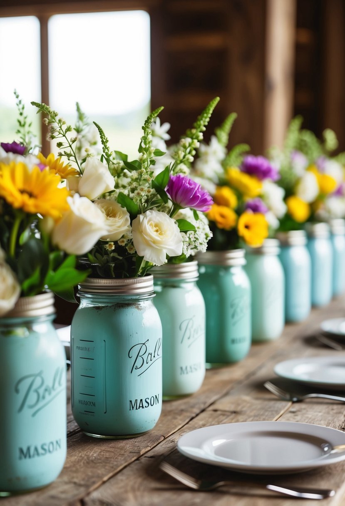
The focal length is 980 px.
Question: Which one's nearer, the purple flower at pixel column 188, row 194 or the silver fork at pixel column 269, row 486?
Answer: silver fork

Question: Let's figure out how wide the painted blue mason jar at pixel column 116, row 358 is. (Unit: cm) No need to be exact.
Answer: 10

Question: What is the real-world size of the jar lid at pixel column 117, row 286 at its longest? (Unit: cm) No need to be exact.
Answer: 8

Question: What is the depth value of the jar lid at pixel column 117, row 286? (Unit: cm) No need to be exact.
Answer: 110

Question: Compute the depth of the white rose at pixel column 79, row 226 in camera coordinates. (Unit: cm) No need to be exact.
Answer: 96

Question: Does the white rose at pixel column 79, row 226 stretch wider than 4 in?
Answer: No.

